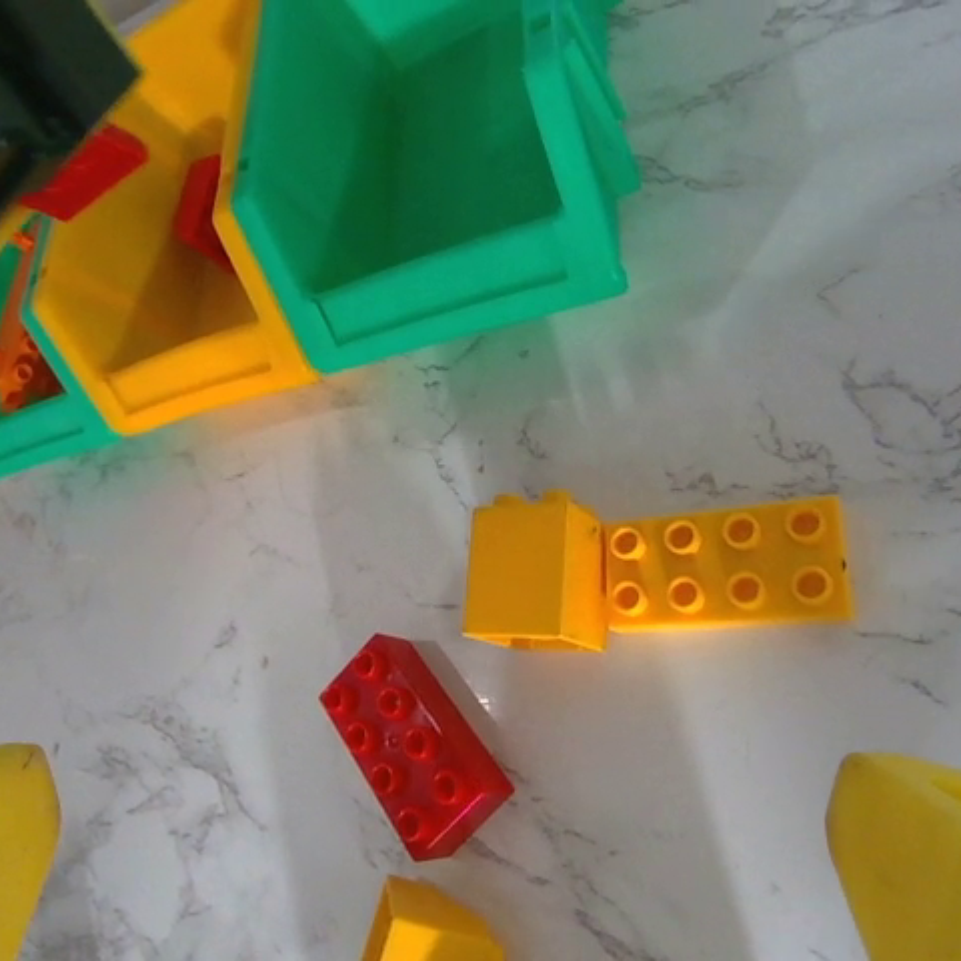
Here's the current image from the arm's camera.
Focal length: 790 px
Question: Looking at this image, if the gripper moves 5cm forward, will the fingertips stop short of the flat yellow brick located at (731, 559)? Yes or no?
Answer: Yes.

Question: If the flat yellow brick located at (731, 559) were picked up and set down at the eight-stud red brick located at (417, 745), which way would it have moved across the image: left or right?
Answer: Left.

Question: If the robot picked up the flat yellow brick located at (731, 559), which horizontal direction would it need to carry it to reach the yellow cube brick located at (537, 575)?
Answer: Left.

